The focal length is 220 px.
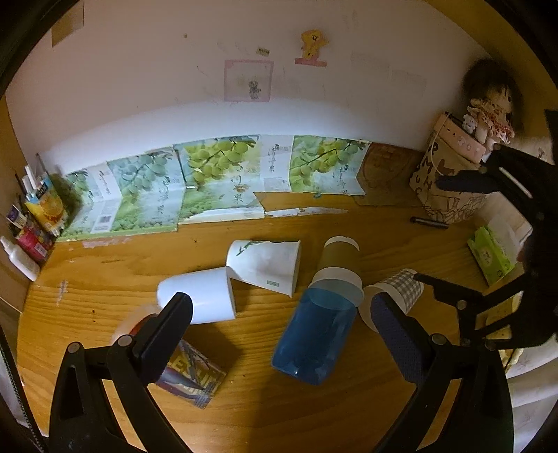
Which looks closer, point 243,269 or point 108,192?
point 243,269

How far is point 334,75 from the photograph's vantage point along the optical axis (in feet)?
0.87

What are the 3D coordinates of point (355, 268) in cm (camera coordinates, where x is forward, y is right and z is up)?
(24.8, 9.3, -4.4)

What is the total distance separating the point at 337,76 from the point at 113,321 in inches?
20.05

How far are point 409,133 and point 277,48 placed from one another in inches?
12.54

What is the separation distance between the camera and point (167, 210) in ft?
1.17

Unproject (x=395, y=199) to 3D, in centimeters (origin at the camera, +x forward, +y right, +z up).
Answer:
(42.3, 25.8, 7.3)

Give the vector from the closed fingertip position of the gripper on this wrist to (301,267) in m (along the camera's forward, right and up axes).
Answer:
(0.180, 0.032, -0.017)

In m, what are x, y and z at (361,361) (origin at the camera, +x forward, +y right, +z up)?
(0.229, 0.106, -0.168)

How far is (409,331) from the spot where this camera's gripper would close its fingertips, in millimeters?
81

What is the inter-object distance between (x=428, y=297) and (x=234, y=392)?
329mm

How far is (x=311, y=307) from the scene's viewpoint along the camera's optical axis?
0.22 metres

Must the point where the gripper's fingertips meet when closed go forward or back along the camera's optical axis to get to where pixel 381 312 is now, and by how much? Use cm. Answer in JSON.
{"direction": "back", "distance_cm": 3.6}

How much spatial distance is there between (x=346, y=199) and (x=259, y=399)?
37.6cm

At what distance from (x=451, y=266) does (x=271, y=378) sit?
39.2 cm

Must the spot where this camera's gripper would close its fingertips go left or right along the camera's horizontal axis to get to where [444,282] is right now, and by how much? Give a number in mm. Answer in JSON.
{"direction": "right", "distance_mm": 118}

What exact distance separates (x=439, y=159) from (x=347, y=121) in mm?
218

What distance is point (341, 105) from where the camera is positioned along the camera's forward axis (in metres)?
0.31

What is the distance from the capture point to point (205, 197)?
38.3 centimetres

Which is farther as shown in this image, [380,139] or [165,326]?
[380,139]

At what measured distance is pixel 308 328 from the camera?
206mm

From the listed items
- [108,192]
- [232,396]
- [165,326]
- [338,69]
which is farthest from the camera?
[108,192]

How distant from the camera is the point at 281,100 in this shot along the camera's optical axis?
0.963 feet

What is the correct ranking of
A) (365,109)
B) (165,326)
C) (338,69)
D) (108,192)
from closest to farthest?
1. (165,326)
2. (338,69)
3. (365,109)
4. (108,192)

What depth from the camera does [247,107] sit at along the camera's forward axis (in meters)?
0.30

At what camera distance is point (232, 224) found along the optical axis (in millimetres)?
350
